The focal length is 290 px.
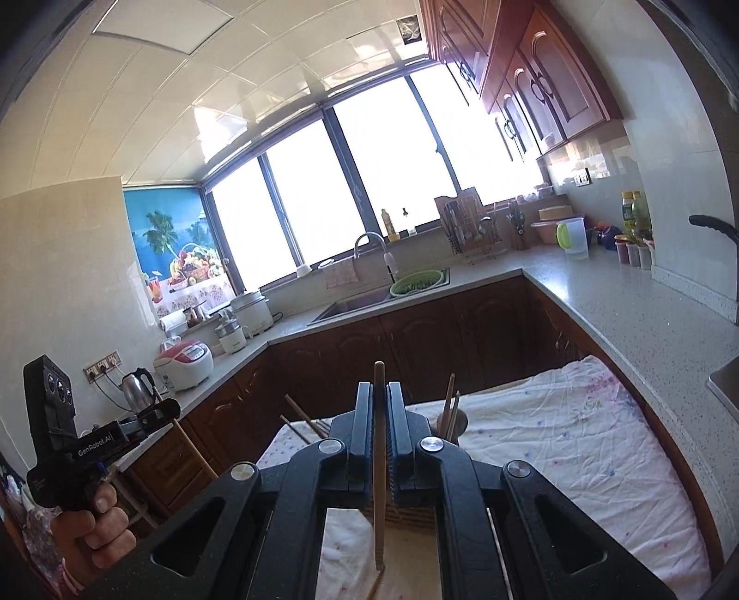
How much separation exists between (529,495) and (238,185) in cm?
266.6

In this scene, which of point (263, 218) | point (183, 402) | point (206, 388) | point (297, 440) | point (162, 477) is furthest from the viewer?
point (263, 218)

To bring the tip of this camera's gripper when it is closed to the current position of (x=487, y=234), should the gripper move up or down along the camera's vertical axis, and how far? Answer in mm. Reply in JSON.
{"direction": "up", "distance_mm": 490}

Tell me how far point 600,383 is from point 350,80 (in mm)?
2244

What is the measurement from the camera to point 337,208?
78.57 inches

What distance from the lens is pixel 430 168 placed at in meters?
1.735

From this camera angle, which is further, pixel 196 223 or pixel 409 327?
pixel 196 223

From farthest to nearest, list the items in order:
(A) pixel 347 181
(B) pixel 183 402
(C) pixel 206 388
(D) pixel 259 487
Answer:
(A) pixel 347 181
(C) pixel 206 388
(B) pixel 183 402
(D) pixel 259 487

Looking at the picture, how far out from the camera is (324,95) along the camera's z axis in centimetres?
163.4

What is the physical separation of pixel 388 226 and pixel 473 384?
108.4 centimetres

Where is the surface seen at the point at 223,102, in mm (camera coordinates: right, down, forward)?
(-910, -1290, 1158)

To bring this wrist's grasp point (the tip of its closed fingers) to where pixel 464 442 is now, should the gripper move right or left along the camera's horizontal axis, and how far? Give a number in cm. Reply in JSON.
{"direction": "right", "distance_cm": 15.3}

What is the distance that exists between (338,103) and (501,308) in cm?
185.5

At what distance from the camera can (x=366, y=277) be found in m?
1.879

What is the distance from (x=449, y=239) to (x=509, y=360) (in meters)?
0.741

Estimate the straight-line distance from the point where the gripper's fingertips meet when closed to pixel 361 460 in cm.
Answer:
5.4

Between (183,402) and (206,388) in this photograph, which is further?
(206,388)

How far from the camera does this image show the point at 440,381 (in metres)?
1.421

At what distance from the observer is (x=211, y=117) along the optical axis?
4.084 feet

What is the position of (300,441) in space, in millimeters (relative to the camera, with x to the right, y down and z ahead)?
(-178, 296, 617)

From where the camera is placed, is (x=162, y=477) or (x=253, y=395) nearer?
(x=162, y=477)

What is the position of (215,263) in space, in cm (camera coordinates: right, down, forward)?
(-139.1, -46.5, 216.2)

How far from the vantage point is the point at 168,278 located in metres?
1.672

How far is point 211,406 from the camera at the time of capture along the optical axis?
111.4cm

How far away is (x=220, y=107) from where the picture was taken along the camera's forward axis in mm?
1197

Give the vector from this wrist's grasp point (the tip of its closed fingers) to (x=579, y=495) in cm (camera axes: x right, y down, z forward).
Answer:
(26.3, 19.4, 11.1)

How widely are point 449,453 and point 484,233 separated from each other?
156.4 cm
